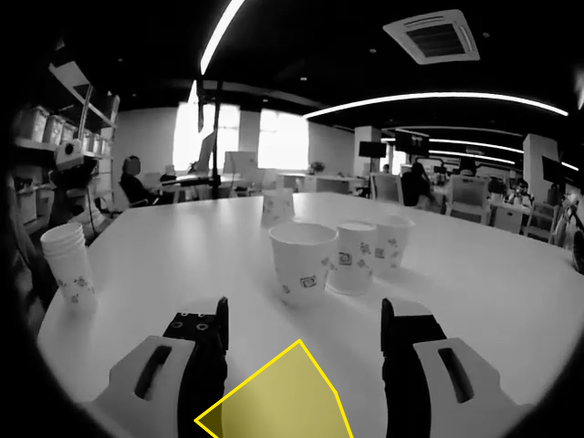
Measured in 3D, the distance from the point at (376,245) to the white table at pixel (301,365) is 0.18 m.
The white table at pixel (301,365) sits 0.12 m from the camera.
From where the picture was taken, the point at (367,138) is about 6.06 m away.
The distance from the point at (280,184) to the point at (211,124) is 2.50 m.
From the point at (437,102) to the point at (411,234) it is 4.91 m.
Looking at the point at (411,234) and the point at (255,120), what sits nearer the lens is the point at (411,234).
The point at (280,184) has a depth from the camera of 5.14 m.
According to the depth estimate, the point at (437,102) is 3.22 m from the camera.
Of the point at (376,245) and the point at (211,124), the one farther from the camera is the point at (211,124).
